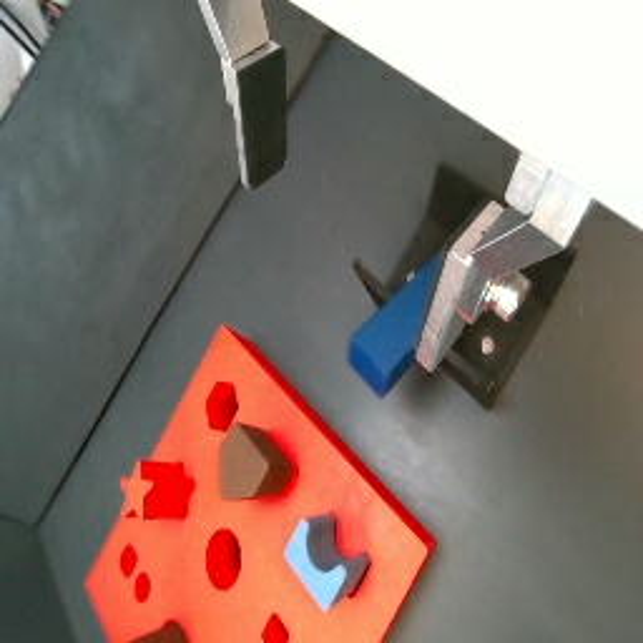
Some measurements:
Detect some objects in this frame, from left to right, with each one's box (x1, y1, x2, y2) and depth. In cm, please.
red shape sorter board: [85, 327, 435, 643], 35.0 cm
red star block: [121, 460, 196, 520], 31.0 cm
brown pentagon block: [219, 424, 294, 500], 27.6 cm
blue block: [284, 515, 369, 613], 25.2 cm
blue block: [349, 256, 440, 397], 25.1 cm
black plastic holder: [354, 166, 575, 409], 31.7 cm

